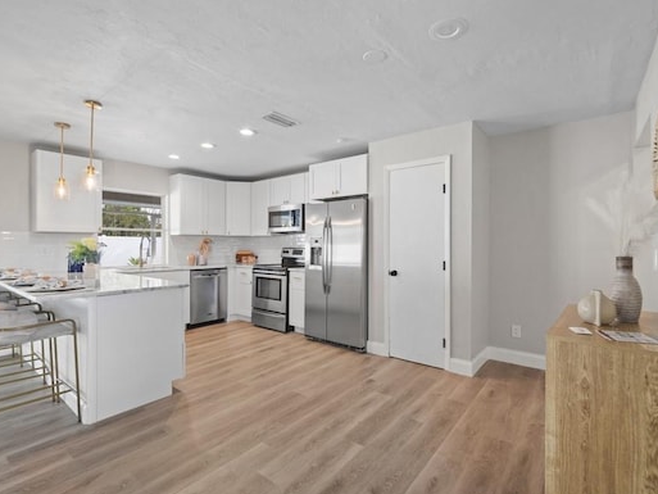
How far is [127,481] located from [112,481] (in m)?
0.08

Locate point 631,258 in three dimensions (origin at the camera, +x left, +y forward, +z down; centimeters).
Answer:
(-147, 162, 6)

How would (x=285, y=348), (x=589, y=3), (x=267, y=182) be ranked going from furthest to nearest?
(x=267, y=182) > (x=285, y=348) > (x=589, y=3)

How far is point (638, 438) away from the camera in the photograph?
3.57 ft

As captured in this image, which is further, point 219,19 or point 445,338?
point 445,338

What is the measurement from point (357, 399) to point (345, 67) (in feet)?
8.14

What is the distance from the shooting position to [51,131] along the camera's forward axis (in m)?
3.78

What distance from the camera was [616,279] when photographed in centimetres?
160

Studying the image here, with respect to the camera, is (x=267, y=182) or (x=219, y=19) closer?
(x=219, y=19)

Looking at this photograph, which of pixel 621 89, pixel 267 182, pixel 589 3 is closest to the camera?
pixel 589 3

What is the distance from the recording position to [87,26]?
77.2 inches

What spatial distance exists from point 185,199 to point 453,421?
4762 millimetres

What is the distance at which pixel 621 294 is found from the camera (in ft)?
5.08

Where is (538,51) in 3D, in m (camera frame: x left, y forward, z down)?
(-1.29, 2.09, -1.20)

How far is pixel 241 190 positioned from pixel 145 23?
162 inches

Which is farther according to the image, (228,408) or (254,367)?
(254,367)

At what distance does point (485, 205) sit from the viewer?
3.58 metres

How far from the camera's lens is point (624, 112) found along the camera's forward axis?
2.96 metres

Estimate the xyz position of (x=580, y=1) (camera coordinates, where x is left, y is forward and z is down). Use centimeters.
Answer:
(-123, 166, -119)

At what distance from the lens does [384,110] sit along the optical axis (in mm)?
3069

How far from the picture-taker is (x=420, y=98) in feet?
9.16

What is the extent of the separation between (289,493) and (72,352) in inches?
82.7

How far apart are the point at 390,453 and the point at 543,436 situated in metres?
1.02
